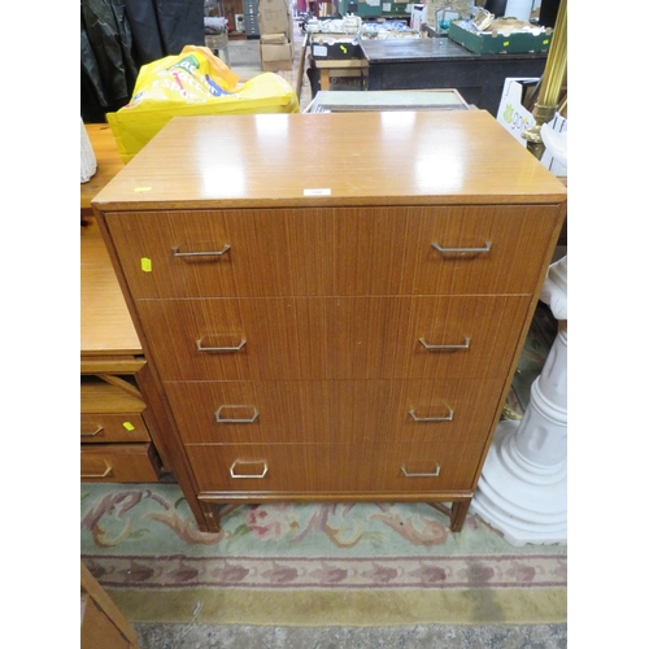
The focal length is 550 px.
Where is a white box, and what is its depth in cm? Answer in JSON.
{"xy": [526, 118], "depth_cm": 132.6}
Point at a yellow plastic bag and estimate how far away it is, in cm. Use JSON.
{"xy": [194, 96], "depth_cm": 134.7}
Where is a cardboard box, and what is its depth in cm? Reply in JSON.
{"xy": [497, 40], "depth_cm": 206.2}
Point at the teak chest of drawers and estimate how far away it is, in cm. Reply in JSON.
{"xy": [331, 297], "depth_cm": 99.5}
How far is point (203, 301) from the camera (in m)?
0.998
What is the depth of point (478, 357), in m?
1.069
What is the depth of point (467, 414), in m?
1.158
